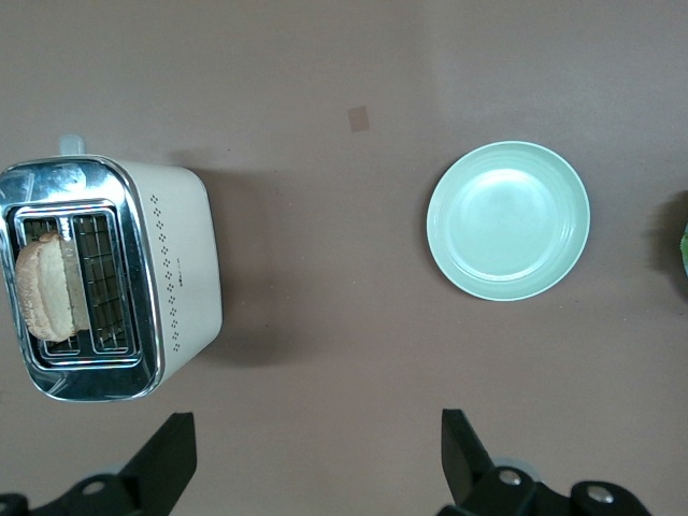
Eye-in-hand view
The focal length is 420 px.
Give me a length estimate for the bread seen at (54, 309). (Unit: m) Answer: Best guess, 0.099m.
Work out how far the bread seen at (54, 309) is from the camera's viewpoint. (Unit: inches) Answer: Maybe 15.2in.
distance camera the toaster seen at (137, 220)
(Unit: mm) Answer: Around 392mm.
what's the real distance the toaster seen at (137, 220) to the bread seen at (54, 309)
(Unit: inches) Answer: That's roughly 4.4in.
